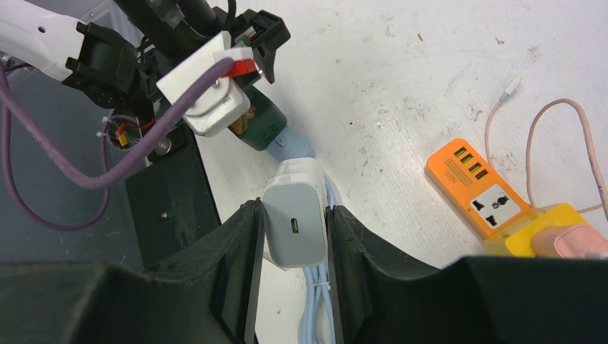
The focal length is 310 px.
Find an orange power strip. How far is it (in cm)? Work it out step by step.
Position in the image: (477, 191)
Endpoints: (454, 205), (494, 170)
Span in the image = sqrt((494 - 454)^2 + (205 - 170)^2) = 53 px
True span ≈ 5.4 cm
Distance = focal length * true span / span in the image = 310 * 5.4 / 53 = 31.6 cm
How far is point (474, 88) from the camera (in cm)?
36.9
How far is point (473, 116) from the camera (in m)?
0.362
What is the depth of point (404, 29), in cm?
41.3
